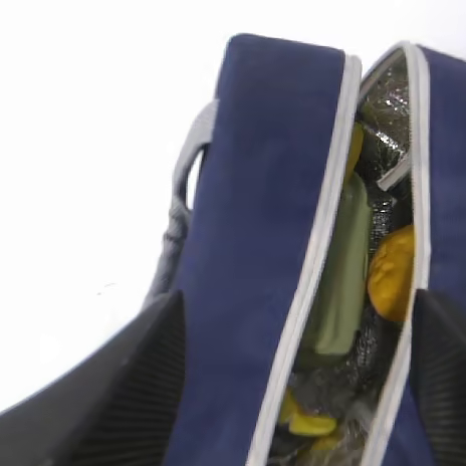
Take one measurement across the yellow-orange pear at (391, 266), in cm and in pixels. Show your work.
Physical size ≈ 6.1 cm
Edges: (384, 319), (396, 230)
Size in pixels = √((396 - 384)² + (319 - 230)²) = 90 px
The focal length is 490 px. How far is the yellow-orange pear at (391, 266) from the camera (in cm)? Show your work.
Depth = focal length · physical size / size in pixels = 490 · 6.1 / 90 = 33.2 cm
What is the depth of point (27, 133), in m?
0.466
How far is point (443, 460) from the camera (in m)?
0.099
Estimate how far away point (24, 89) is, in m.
0.475
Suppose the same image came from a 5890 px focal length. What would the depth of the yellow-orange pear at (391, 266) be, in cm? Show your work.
Depth = focal length · physical size / size in pixels = 5890 · 6.1 / 90 = 399.2 cm
